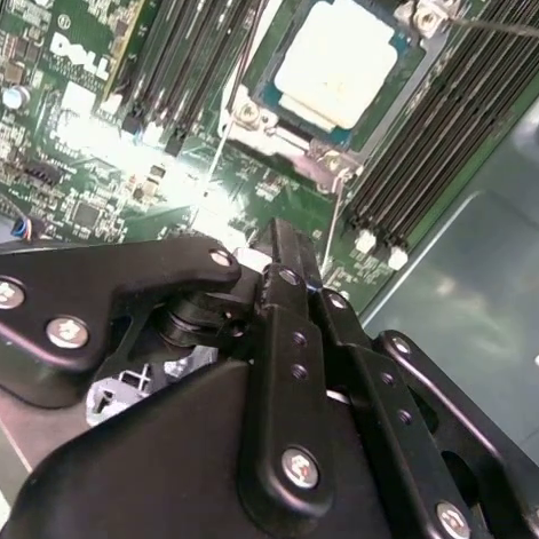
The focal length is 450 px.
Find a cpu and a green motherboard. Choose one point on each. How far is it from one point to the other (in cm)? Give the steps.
Cpu: pixel (337, 71), depth ≈ 19.7 cm
Green motherboard: pixel (81, 172), depth ≈ 22.6 cm
Difference in the image plane ≈ 12.8 cm
Depth difference = 22.6 − 19.7 = 2.9 cm
Distance = √(difference in the image plane² + depth difference²) = √(12.8² + 2.9²) = 13.1 cm
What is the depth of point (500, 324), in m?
0.177
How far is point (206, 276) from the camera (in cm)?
10.4
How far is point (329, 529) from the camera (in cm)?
6.4
